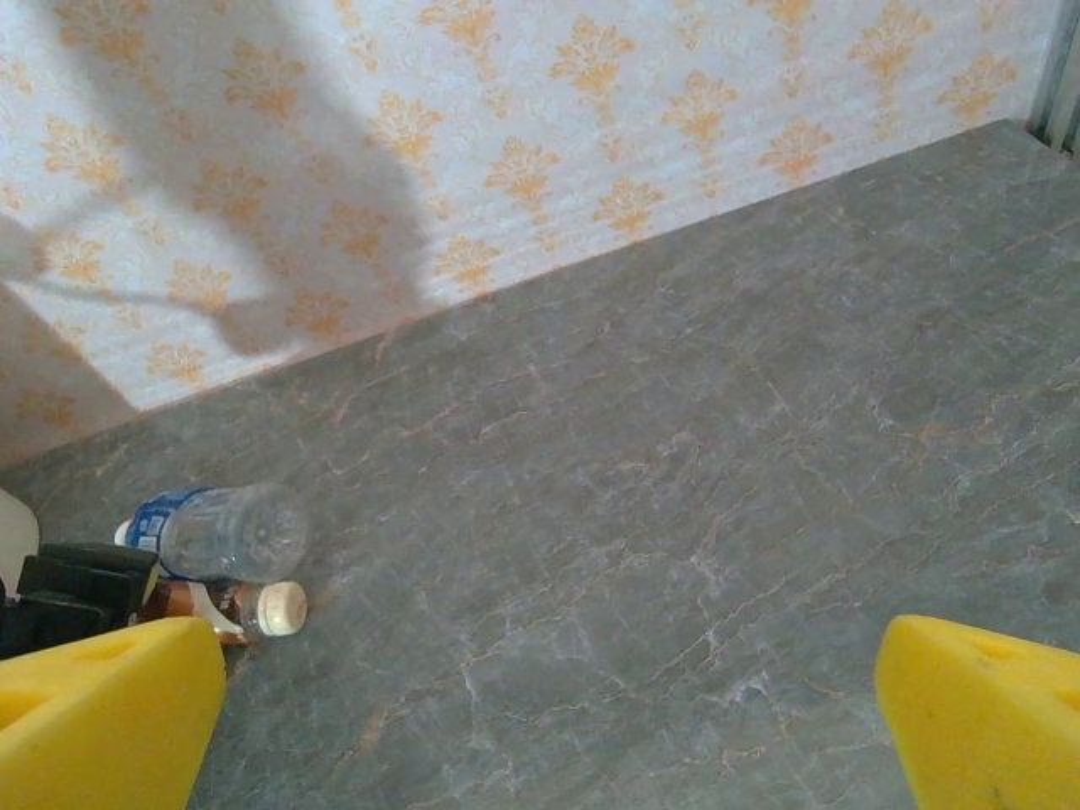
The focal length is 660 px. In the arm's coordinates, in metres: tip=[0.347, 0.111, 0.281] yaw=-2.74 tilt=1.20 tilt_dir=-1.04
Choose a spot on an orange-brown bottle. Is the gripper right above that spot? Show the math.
Orange-brown bottle: pixel (245, 611)
Spot straight below the gripper: below the image
Error right in the image ~ -0.269 m
Error up in the image ~ 0.133 m
Image right, in the arm's axes = (cos(yaw), sin(yaw)) = (cos(-2.74), sin(-2.74)) = (-0.920, -0.391)
Image up, in the arm's axes = (-sin(yaw), cos(yaw)) = (0.391, -0.920)
Move = error right * image right + error up * image up = -0.269 * (-0.920, -0.391) + 0.133 * (0.391, -0.920) = (0.299, -0.017) m
Goal = tip + move = (0.347, 0.111) + (0.299, -0.017) = (0.646, 0.094) m
Distance to move = sqrt(0.299**2 + (-0.017)**2) = 0.299 m
Lined up (within 0.02 m)? 0.299 >= 0.02, so no
